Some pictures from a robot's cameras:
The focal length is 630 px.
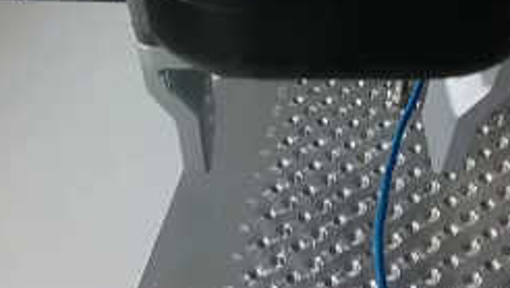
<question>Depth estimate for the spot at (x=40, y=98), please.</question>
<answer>About 1.64 m from the camera.</answer>
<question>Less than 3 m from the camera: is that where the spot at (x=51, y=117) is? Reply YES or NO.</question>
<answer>YES</answer>
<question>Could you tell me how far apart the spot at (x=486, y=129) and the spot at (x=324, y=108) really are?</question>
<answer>Close to 0.10 m.</answer>
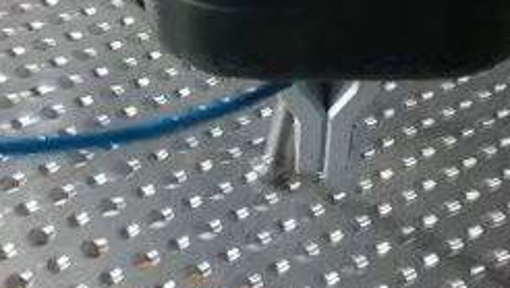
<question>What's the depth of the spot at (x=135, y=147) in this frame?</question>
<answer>The spot at (x=135, y=147) sits about 0.28 m away.</answer>
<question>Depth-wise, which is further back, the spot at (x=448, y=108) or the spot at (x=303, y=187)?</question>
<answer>The spot at (x=448, y=108), I'd say.</answer>
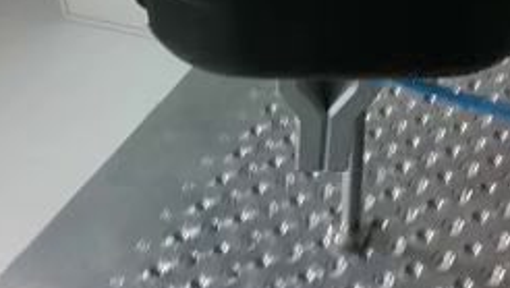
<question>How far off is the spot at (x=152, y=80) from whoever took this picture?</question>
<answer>Estimated at 1.59 m.</answer>
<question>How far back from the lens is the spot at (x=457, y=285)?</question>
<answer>It's 0.26 m away.</answer>
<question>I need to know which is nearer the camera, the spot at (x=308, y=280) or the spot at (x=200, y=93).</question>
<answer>The spot at (x=308, y=280), it seems.</answer>
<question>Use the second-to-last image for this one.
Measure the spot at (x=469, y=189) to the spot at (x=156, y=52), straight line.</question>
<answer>About 0.16 m, straight-line.</answer>
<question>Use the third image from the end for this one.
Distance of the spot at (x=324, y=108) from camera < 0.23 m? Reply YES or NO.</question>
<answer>NO</answer>
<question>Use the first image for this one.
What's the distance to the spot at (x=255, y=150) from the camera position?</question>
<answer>0.41 m or so.</answer>
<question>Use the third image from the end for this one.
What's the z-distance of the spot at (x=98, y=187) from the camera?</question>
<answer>I'd estimate 1.41 m.</answer>
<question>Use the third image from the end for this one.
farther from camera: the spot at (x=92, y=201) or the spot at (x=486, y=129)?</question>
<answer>The spot at (x=92, y=201), by depth.</answer>
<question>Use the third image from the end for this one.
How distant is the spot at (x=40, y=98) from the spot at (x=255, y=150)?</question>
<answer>About 1.36 m, straight-line.</answer>
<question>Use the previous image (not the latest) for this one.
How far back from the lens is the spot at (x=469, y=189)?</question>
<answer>0.28 m from the camera.</answer>
